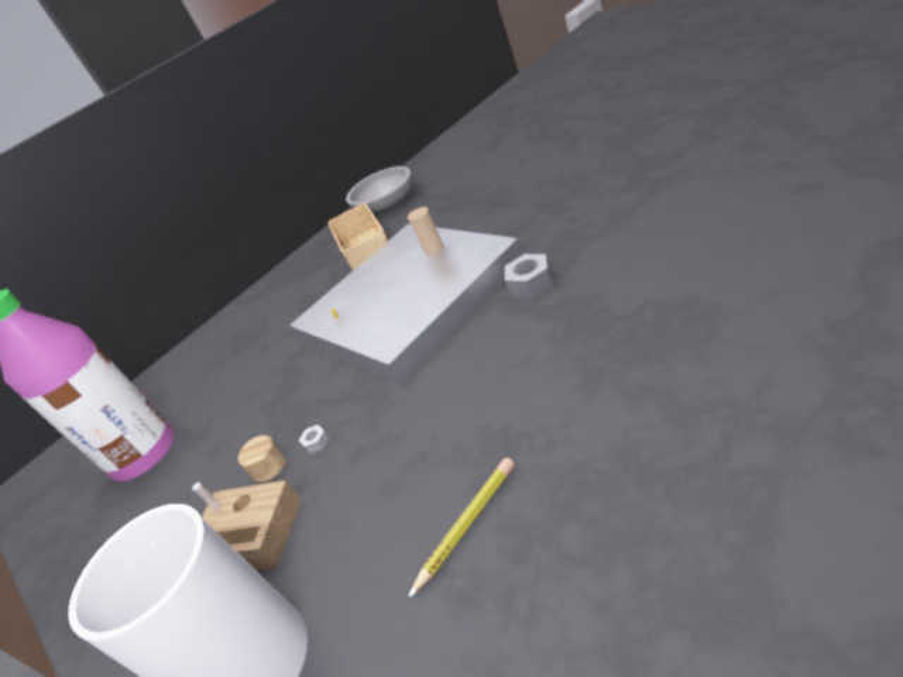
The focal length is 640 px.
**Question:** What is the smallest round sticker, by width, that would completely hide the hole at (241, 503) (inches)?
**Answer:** 0.6

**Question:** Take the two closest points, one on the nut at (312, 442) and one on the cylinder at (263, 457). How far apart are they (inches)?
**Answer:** 0.7

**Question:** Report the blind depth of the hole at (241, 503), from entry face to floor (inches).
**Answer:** 0.4

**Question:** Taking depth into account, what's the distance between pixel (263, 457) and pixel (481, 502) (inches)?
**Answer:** 7.6

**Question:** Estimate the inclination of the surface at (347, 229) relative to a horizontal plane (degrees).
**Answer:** 90

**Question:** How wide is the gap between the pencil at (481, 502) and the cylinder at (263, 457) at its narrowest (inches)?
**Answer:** 7.0

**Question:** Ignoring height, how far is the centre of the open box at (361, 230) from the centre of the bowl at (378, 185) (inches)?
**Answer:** 4.7

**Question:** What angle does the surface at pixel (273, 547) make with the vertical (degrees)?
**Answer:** 0

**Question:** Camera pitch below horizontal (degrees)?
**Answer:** 35

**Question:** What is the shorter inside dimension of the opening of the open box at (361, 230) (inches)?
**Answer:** 1.9

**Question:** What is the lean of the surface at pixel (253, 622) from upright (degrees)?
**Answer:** 0

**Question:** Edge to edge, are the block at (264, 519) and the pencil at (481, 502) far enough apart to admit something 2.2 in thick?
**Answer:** yes

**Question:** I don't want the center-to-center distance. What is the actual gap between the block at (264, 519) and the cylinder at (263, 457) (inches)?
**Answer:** 0.9

